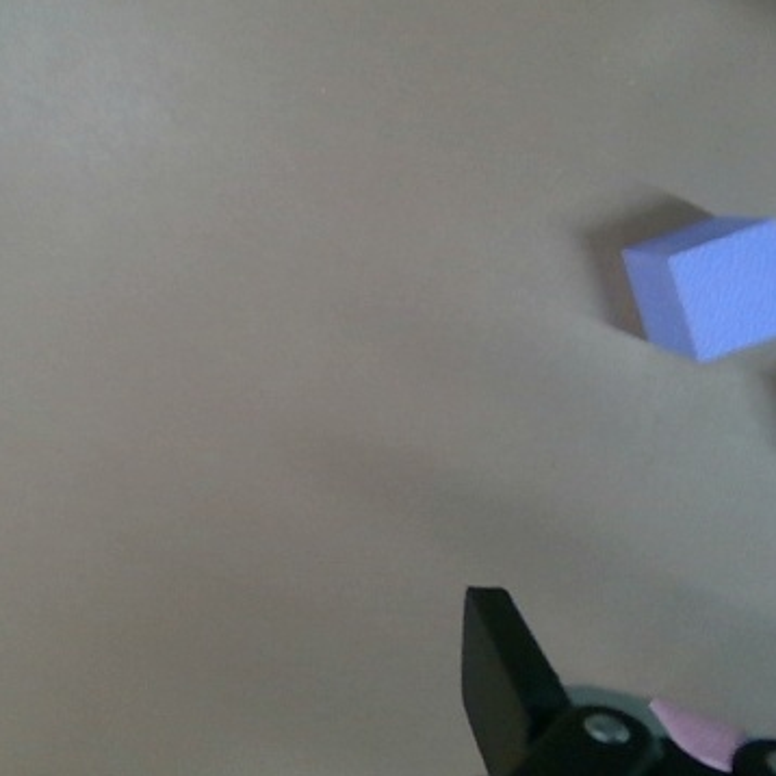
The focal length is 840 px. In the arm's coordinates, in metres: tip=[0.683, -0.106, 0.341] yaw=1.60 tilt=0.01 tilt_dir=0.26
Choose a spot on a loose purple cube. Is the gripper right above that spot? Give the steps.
Loose purple cube: at (714, 287)
Going straight down, the gripper lands at: (249, 362)
Offset right in the image ≈ 0.247 m
Offset up in the image ≈ 0.044 m
Image right, in the arm's axes = (cos(yaw), sin(yaw)) = (cos(1.60), sin(1.60)) = (-0.029, 1.000)
Image up, in the arm's axes = (-sin(yaw), cos(yaw)) = (-1.000, -0.029)
Move = offset right × image right + offset up × image up = 0.247 × (-0.029, 1.000) + 0.044 × (-1.000, -0.029) = (-0.051, 0.246) m
Target = tip + move = (0.683, -0.106) + (-0.051, 0.246) = (0.632, 0.140) m
Distance to move = √((-0.051)² + 0.246²) = 0.251 m
Lined up (within 0.02 m)? 0.251 ≥ 0.02, so no
